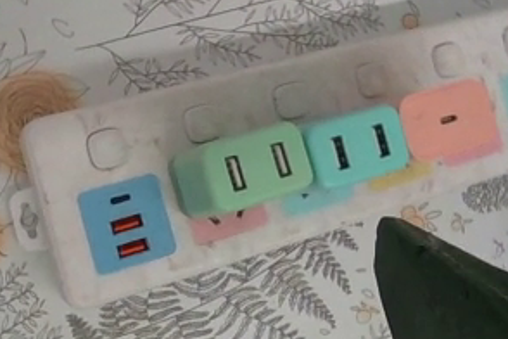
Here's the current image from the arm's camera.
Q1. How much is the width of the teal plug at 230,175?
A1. ~2.5 cm

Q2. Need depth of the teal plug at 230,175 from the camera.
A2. ~23.7 cm

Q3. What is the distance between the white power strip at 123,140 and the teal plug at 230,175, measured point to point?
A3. ~5.6 cm

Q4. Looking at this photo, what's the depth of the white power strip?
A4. ~27.5 cm

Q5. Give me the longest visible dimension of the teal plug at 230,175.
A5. ~5.1 cm

